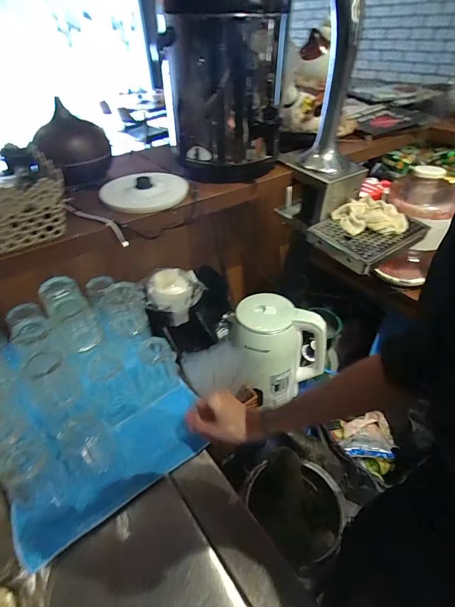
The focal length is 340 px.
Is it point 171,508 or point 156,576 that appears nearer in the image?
point 156,576

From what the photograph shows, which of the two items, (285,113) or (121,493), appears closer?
(121,493)

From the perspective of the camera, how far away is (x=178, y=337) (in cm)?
90.5

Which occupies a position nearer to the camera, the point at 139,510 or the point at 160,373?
the point at 139,510

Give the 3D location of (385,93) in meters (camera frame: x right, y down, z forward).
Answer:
(0.502, -0.666, 1.073)

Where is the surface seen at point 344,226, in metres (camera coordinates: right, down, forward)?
(0.253, -0.166, 0.730)

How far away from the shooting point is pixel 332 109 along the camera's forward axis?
0.72 meters

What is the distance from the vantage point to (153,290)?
84.2 cm

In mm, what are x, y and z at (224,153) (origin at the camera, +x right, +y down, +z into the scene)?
(-13, -648, 1463)

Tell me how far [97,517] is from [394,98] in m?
1.32

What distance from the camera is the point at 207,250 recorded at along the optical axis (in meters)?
0.96

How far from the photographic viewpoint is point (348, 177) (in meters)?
0.72

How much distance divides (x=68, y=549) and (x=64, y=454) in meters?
0.13

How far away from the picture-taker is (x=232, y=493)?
21.91 inches

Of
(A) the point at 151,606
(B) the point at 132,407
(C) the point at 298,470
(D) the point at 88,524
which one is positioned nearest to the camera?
(A) the point at 151,606

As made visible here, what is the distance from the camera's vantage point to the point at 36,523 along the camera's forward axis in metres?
0.50

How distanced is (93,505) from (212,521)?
0.19 metres

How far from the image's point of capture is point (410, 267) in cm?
92.1

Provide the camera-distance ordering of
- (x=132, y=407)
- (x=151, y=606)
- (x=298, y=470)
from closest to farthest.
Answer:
(x=151, y=606) < (x=132, y=407) < (x=298, y=470)

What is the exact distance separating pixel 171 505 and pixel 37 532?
0.20 meters

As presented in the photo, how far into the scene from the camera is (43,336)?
1.844ft

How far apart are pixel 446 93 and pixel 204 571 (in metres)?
1.33

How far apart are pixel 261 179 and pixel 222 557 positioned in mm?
687
